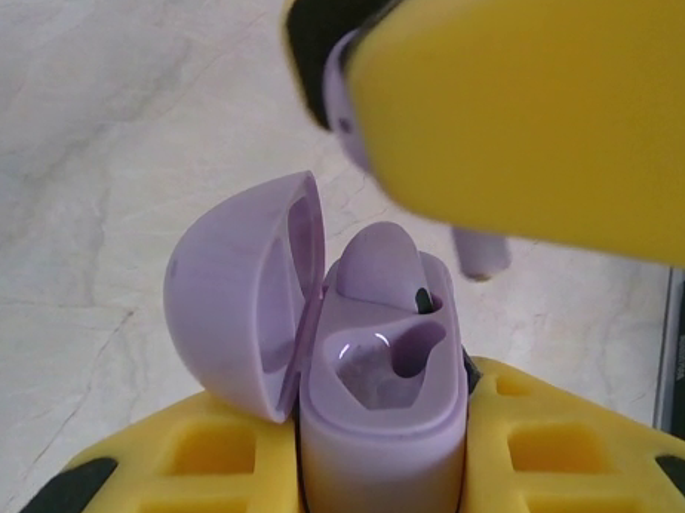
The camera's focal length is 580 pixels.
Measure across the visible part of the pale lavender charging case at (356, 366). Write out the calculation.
Actual span ≈ 4.5 cm
Edges: (223, 203), (458, 491)
Span in the image = √((458 - 223)² + (491 - 203)²) = 372 px
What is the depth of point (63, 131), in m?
0.301
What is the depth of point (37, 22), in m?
0.338
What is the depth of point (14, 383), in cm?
22.3
